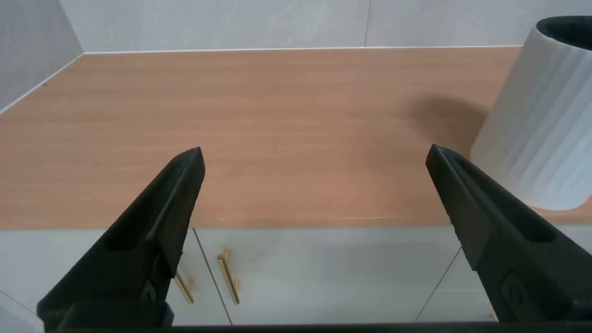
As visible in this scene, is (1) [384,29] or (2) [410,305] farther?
(1) [384,29]

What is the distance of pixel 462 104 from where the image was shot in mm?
588

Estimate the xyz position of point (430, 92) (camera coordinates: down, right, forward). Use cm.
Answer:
(-16.3, 28.0, 62.8)

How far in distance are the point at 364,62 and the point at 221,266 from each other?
0.58m

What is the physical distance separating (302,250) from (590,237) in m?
0.43

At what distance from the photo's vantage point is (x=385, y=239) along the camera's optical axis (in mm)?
417

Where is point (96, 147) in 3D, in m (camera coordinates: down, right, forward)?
(-0.036, -0.328, 0.487)

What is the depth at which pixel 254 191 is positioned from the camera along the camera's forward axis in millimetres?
409

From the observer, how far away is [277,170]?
443 millimetres

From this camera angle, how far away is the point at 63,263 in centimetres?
42.8

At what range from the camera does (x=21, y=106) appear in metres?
0.59

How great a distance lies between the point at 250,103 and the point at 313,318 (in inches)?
18.31

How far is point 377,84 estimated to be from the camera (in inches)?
25.61

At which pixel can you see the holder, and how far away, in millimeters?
(541,111), 337 millimeters

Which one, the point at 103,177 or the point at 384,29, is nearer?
the point at 103,177

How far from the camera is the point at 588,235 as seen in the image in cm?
43.9

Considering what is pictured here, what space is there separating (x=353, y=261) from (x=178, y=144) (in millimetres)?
335

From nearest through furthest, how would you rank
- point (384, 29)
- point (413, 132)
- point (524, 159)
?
point (524, 159), point (413, 132), point (384, 29)
